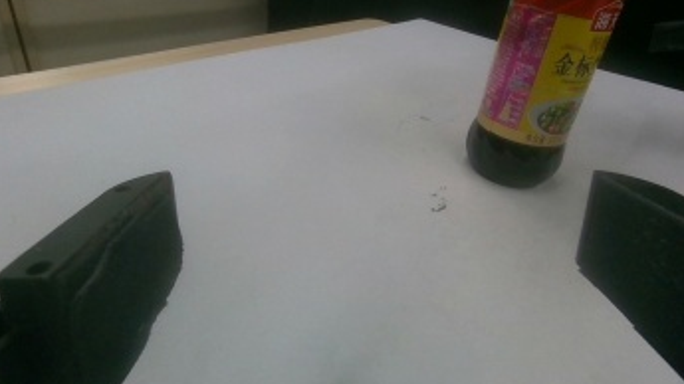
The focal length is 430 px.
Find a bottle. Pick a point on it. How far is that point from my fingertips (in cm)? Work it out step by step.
Where the fingertips would meet: pixel (371, 189), depth ≈ 11.4 cm
Bottle: pixel (550, 72), depth ≈ 25.5 cm
Ahead = object depth - fingertip depth = 25.5 - 11.4 = 14.1 cm
Right of the fingertips ≈ 11.8 cm
Down from the fingertips ≈ -6.0 cm
Distance = √(ahead² + right² + down²) = √(14.1² + 11.8² + (-6.0)²) = 19.3 cm
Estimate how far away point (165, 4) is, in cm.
154.8
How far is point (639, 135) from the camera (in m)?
0.394
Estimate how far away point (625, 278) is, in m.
0.079
